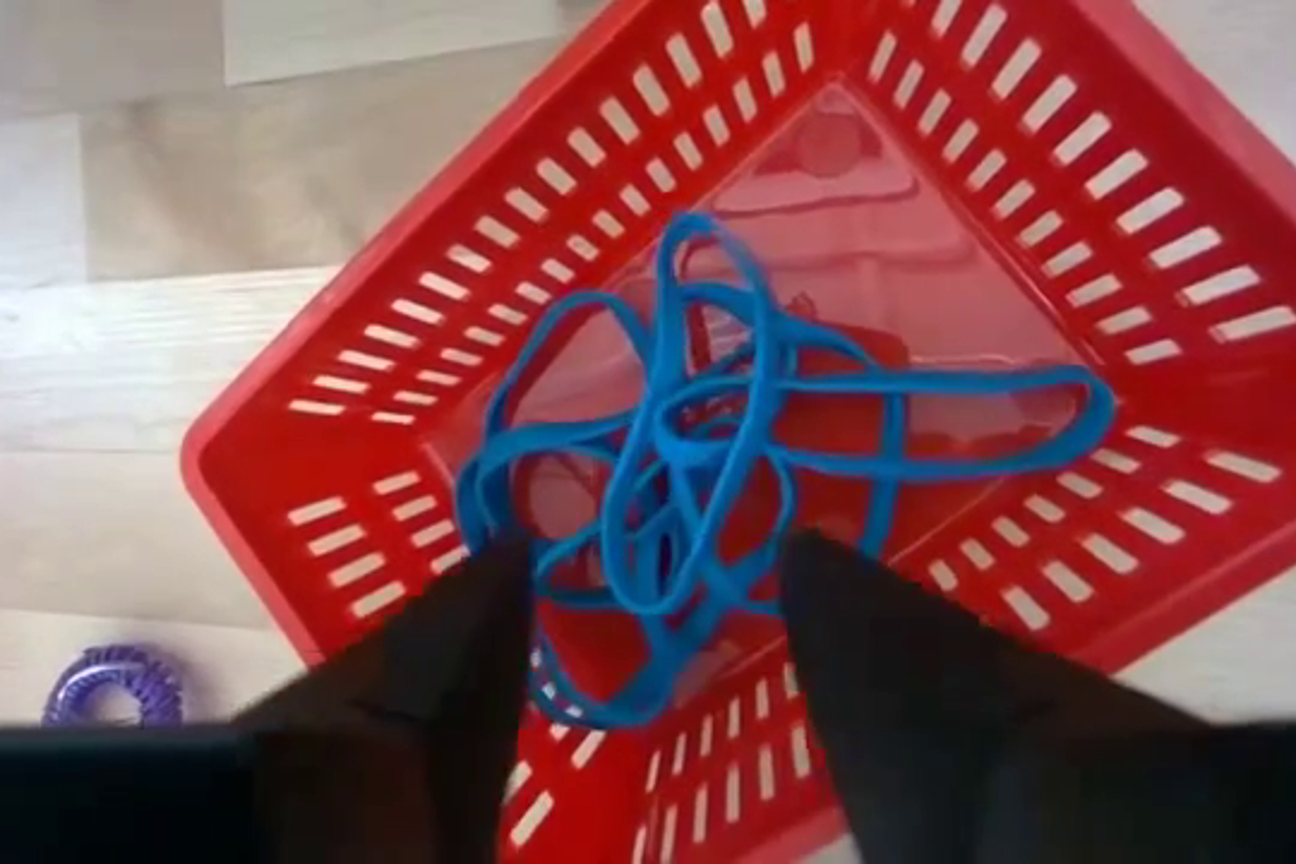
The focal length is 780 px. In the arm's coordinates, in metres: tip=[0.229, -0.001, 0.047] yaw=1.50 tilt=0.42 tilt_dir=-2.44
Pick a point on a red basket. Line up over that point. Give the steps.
Red basket: at (1004, 193)
Where the gripper would land: (713, 508)
Gap right in the image ≈ 0.050 m
Gap up in the image ≈ 0.059 m
Image right, in the arm's axes = (cos(yaw), sin(yaw)) = (cos(1.50), sin(1.50)) = (0.071, 0.997)
Image up, in the arm's axes = (-sin(yaw), cos(yaw)) = (-0.997, 0.071)
Move = gap right × image right + gap up × image up = 0.050 × (0.071, 0.997) + 0.059 × (-0.997, 0.071) = (-0.055, 0.054) m
Goal = tip + move = (0.229, -0.001) + (-0.055, 0.054) = (0.174, 0.053) m
Distance to move = √((-0.055)² + 0.054²) = 0.077 m
Already lined up (within 0.02 m)? 0.077 ≥ 0.02, so no
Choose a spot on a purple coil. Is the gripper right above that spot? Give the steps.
Purple coil: at (123, 668)
Where the gripper would land: (713, 508)
Gap right in the image ≈ -0.154 m
Gap up in the image ≈ -0.051 m
Image right, in the arm's axes = (cos(yaw), sin(yaw)) = (cos(1.50), sin(1.50)) = (0.071, 0.997)
Image up, in the arm's axes = (-sin(yaw), cos(yaw)) = (-0.997, 0.071)
Move = gap right × image right + gap up × image up = -0.154 × (0.071, 0.997) + (-0.051) × (-0.997, 0.071) = (0.040, -0.157) m
Goal = tip + move = (0.229, -0.001) + (0.040, -0.157) = (0.269, -0.158) m
Distance to move = √(0.040² + (-0.157)²) = 0.162 m
Lined up (within 0.02 m)? 0.162 ≥ 0.02, so no
